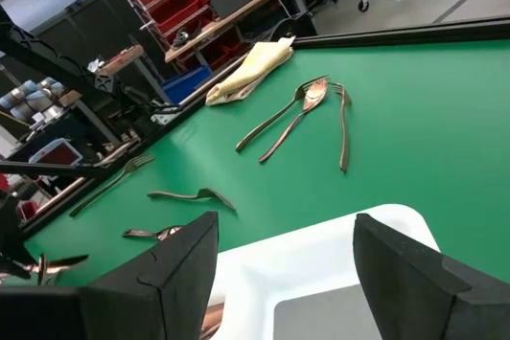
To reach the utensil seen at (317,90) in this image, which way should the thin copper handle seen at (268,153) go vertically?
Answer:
Up
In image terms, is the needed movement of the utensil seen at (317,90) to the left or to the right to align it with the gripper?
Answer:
Left
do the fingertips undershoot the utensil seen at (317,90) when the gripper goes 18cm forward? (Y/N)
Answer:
Y
